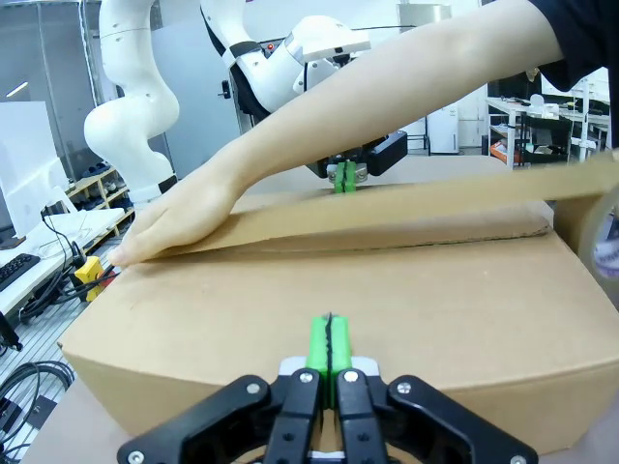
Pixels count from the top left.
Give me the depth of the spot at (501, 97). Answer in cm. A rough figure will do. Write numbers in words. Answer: Three hundred centimetres.
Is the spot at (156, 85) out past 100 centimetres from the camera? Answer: No.
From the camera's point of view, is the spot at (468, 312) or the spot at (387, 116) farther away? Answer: The spot at (387, 116).
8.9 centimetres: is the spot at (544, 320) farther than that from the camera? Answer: Yes.
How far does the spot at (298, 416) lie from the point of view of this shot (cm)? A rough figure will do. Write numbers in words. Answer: Nine centimetres.
